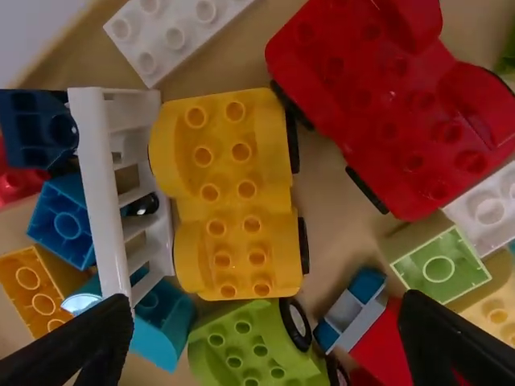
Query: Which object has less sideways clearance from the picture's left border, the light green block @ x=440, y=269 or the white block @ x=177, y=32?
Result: The white block
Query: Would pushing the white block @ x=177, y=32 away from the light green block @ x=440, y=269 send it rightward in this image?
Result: No
